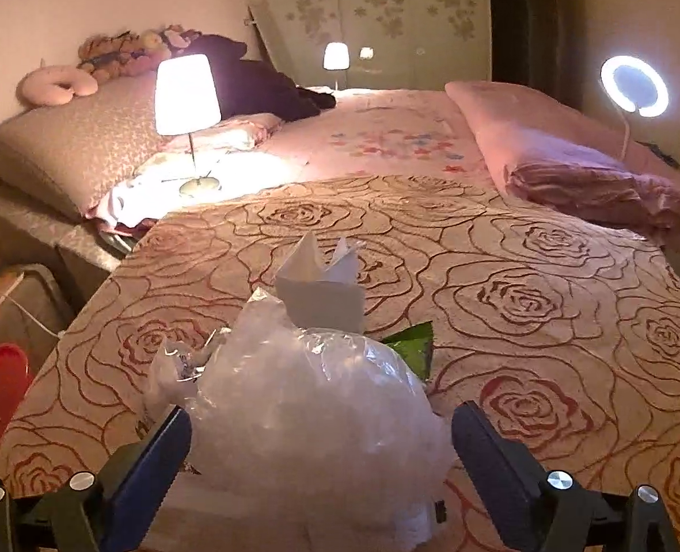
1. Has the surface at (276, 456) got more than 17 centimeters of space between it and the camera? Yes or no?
No
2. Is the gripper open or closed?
The gripper is open, with its two fingers spread apart.
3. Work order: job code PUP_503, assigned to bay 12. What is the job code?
PUP_503
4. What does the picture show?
It shows a bed with a rose-patterned cover, with clear plastic, a white paper item and a green wrapper in front of a gripper, and lit lamps further back.
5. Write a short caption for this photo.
A robot gripper faces a pile of packaging on a lamplit bed.
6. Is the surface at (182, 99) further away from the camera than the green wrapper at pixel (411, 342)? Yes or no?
Yes
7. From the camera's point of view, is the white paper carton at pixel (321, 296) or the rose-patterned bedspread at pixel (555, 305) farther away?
The rose-patterned bedspread
